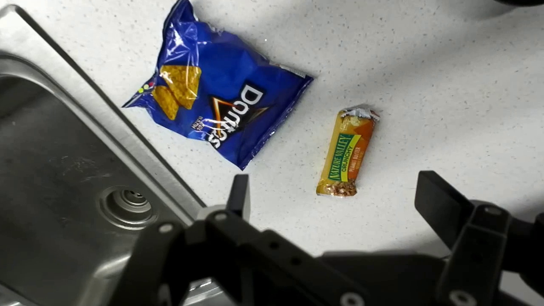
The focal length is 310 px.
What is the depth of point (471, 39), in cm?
31.7
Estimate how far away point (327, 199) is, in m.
0.433
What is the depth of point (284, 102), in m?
0.329
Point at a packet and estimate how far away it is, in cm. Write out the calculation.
Location: (218, 94)
Endpoints: (159, 55), (276, 128)
Apparent span = sqrt((276 - 159)**2 + (128 - 55)**2) = 138 px
Actual span ~ 13.9 cm
Distance from the camera = focal length * actual span / apparent span = 310 * 13.9 / 138 = 31.2 cm
